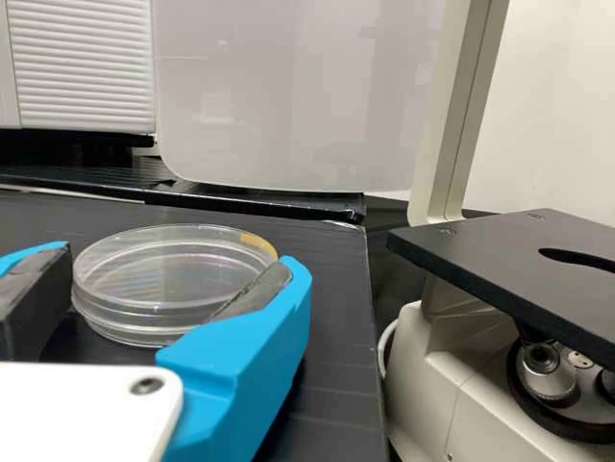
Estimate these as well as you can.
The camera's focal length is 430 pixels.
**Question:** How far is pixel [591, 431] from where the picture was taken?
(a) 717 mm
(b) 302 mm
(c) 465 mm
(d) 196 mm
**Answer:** d

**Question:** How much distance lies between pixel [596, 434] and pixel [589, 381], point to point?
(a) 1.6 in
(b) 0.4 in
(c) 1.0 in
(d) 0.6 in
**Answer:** c

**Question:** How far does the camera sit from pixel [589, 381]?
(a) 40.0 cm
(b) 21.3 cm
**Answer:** b

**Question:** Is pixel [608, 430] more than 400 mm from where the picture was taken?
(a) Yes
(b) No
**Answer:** b

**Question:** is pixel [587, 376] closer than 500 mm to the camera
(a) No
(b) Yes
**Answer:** b

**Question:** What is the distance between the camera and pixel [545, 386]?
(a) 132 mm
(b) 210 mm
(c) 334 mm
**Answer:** b

